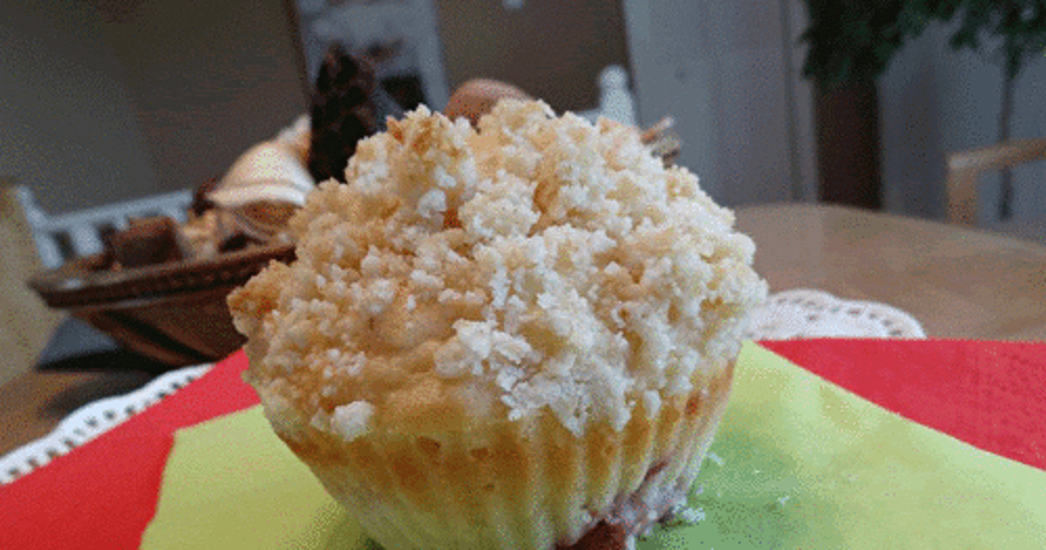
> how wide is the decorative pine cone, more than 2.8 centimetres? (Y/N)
Y.
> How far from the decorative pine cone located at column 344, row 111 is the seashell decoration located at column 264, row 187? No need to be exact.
Looks like 6 centimetres.
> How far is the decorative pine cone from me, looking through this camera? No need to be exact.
Maybe 56 centimetres.
